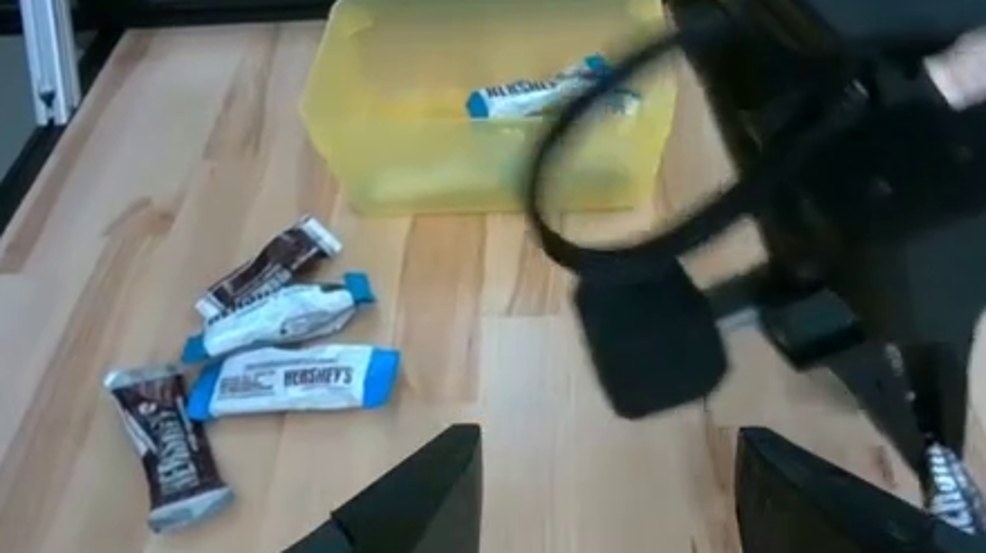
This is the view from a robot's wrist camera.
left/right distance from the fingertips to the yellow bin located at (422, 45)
left: 9.3 centimeters
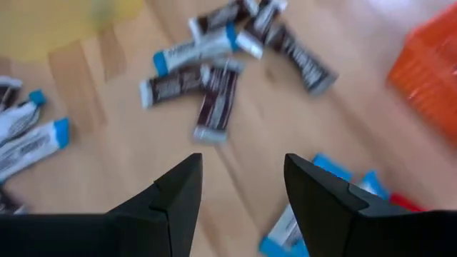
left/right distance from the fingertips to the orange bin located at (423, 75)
right: 14.8 centimeters
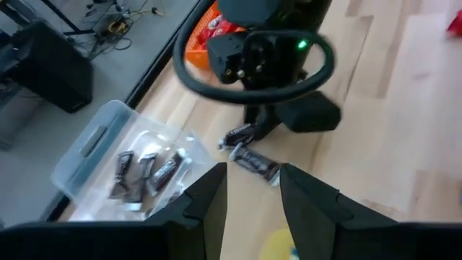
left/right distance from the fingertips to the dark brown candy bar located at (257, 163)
right: 2.0 centimeters
